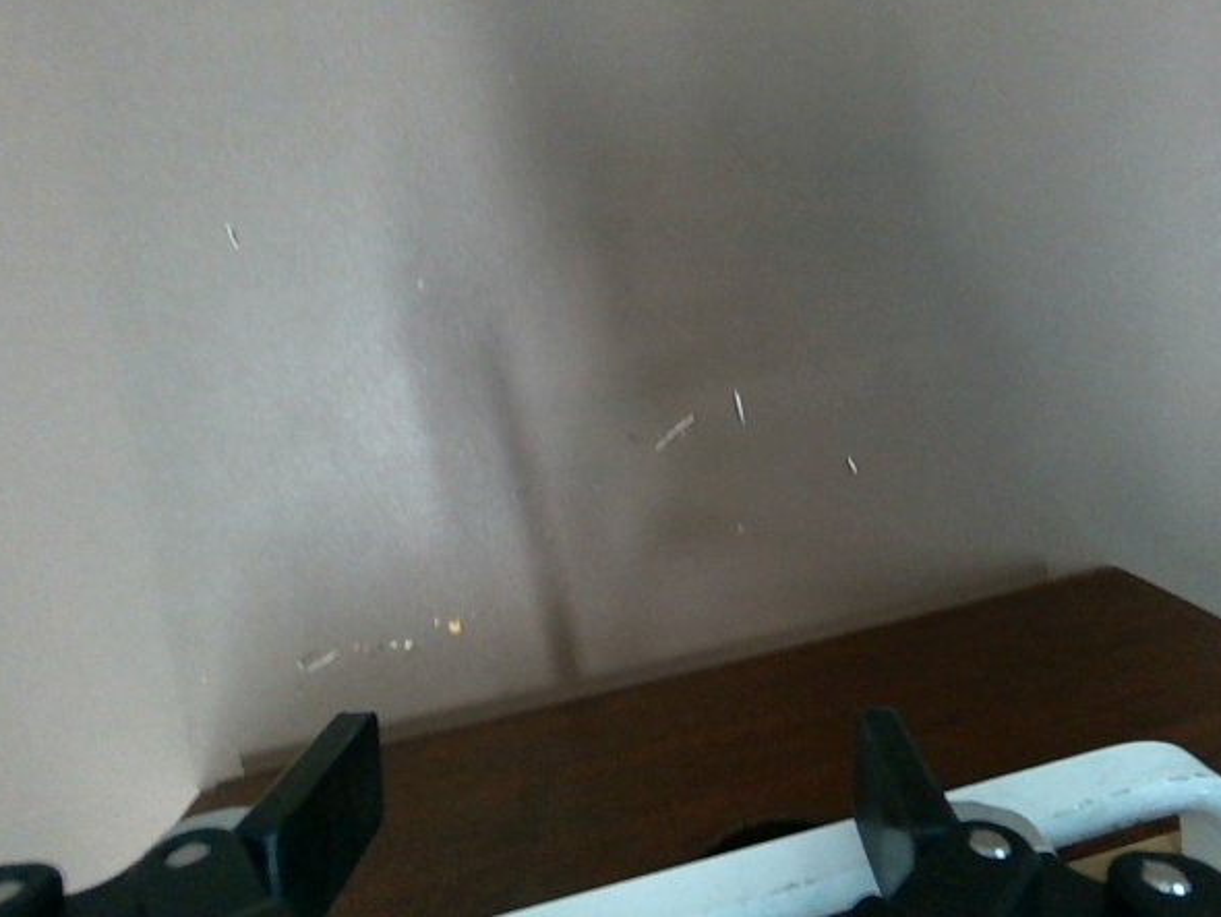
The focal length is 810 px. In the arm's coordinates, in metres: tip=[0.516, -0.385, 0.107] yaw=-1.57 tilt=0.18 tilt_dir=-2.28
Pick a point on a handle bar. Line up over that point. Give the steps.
Handle bar: at (1116, 793)
Spot straight below the gripper: (588, 543)
Error right in the picture ≈ 0.088 m
Error up in the picture ≈ -0.001 m
Picture right, in the arm's axes = (cos(yaw), sin(yaw)) = (cos(-1.57), sin(-1.57)) = (0.001, -1.000)
Picture up, in the arm's axes = (-sin(yaw), cos(yaw)) = (1.000, 0.001)
Move = error right × picture right + error up × picture up = 0.088 × (0.001, -1.000) + (-0.001) × (1.000, 0.001) = (-0.001, -0.088) m
Goal = tip + move = (0.516, -0.385) + (-0.001, -0.088) = (0.515, -0.473) m
Distance to move = √((-0.001)² + (-0.088)²) = 0.088 m
Lined up before the move (within 0.02 m)? 0.088 ≥ 0.02, so no
